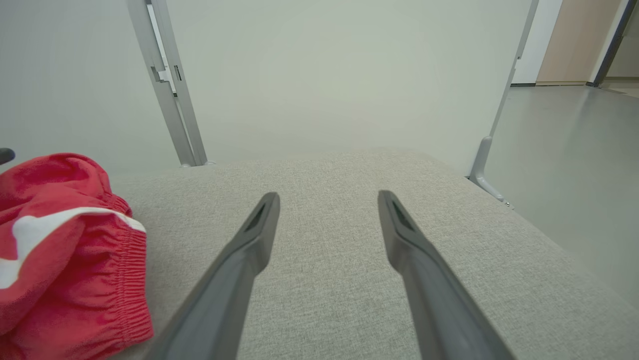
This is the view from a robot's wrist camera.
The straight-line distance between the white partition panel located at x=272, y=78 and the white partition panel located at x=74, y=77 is 46.9 centimeters.
